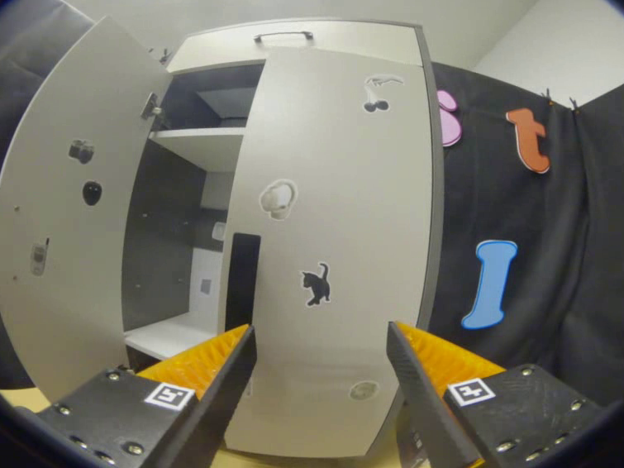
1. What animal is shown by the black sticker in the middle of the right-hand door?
Cat
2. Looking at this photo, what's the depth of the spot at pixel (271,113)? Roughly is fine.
About 0.31 meters.
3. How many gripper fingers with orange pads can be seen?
Two fingers
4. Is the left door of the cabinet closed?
No, the left door is swung open.
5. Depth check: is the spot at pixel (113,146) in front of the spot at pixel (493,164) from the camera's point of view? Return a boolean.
True
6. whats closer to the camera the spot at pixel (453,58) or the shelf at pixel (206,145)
The shelf at pixel (206,145).
